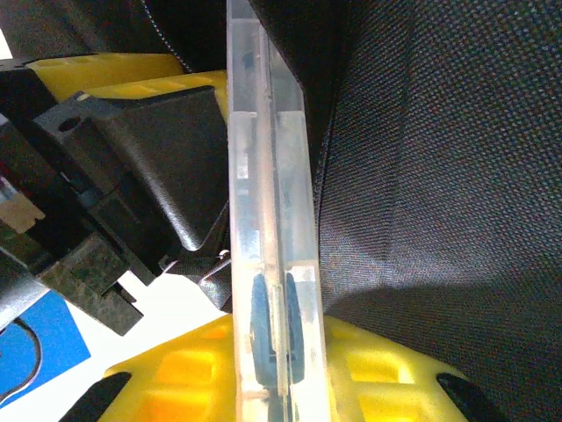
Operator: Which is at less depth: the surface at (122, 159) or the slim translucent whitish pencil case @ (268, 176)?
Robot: the slim translucent whitish pencil case @ (268, 176)
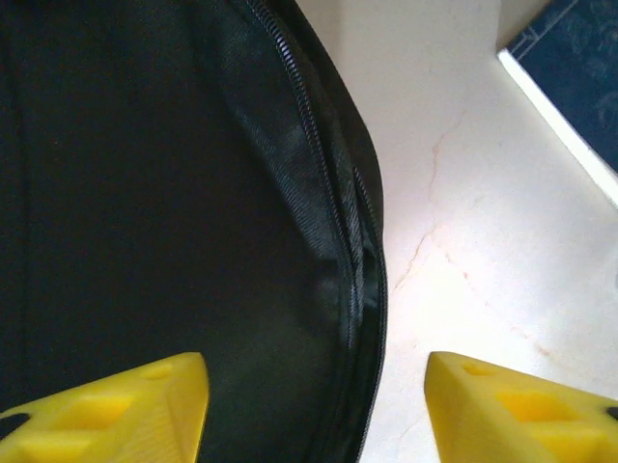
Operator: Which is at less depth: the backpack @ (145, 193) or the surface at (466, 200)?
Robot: the backpack @ (145, 193)
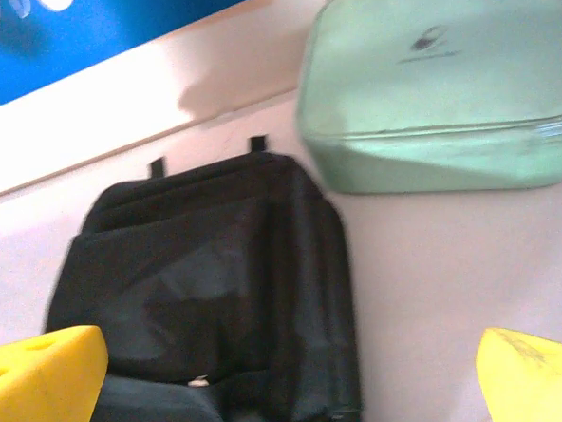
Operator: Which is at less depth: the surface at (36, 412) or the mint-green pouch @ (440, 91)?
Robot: the surface at (36, 412)
